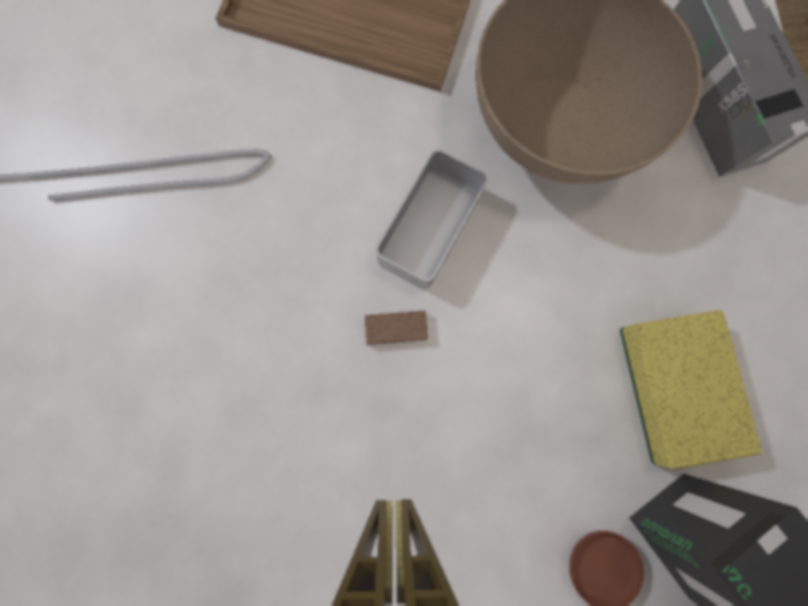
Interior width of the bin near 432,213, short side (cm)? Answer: 4.9
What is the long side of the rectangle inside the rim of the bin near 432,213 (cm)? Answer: 10.1
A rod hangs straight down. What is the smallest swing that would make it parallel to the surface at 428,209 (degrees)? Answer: 90
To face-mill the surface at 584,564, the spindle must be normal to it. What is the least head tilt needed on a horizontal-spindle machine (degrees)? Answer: 90
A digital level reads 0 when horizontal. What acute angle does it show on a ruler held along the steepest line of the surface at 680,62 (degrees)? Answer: 80
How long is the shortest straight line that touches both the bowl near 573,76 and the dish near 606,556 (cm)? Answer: 26.6
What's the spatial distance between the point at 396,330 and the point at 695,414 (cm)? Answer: 23.8
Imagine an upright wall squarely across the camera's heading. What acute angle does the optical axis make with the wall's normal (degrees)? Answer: 80
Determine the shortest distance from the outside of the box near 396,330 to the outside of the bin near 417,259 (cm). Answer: 1.9
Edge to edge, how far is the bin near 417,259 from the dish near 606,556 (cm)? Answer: 22.9
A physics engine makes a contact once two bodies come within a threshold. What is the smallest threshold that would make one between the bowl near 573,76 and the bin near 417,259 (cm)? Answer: 2.2
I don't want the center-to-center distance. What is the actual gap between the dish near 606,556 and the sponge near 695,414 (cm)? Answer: 6.1
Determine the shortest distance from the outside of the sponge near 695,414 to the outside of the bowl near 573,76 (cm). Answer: 11.4
